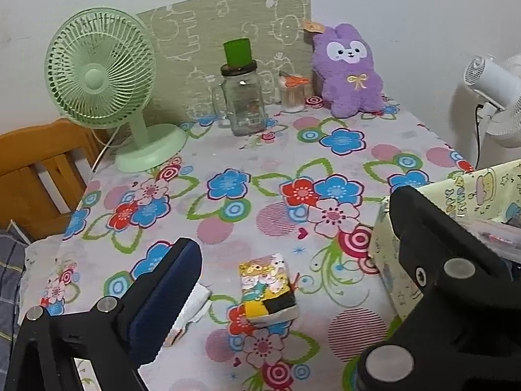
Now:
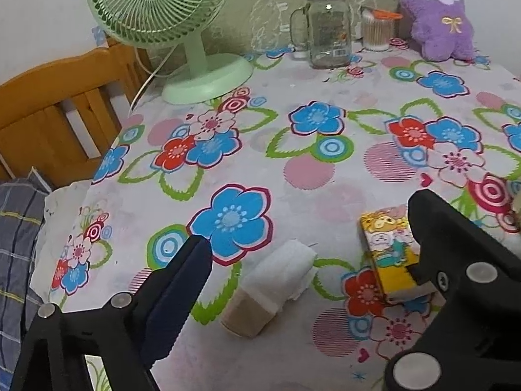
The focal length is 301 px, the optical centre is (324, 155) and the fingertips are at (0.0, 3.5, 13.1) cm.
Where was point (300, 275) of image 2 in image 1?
[198, 306]
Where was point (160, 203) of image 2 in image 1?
[112, 255]
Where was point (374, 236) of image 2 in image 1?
[245, 279]
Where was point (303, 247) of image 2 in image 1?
[201, 287]
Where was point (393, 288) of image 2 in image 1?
[253, 316]
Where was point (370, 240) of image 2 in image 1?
[242, 282]
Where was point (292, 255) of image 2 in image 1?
[194, 292]
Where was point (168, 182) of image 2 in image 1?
[118, 239]
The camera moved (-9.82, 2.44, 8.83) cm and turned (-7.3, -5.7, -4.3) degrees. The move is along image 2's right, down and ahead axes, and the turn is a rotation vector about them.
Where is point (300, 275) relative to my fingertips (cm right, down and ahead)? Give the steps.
In image 1: (198, 306)
Lens distortion: too large to triangulate
Depth by eye ~ 20.7 cm
Right of the camera ~ -1.7 cm
Down from the camera ~ 8.7 cm
From the fingertips = (right, down, depth) - fingertips = (-1.7, 8.7, 20.7) - (0.0, 3.5, 13.1) = (-1.7, 5.2, 7.6) cm
Between the fingers? no
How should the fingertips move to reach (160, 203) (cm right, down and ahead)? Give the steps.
In image 1: (112, 255)
Lens distortion: too large to triangulate
Depth by eye ~ 28.6 cm
Right of the camera ~ -17.6 cm
Down from the camera ~ 5.1 cm
From the fingertips = (right, down, depth) - fingertips = (-17.6, 5.1, 28.6) - (0.0, 3.5, 13.1) = (-17.6, 1.6, 15.5) cm
Between the fingers? no
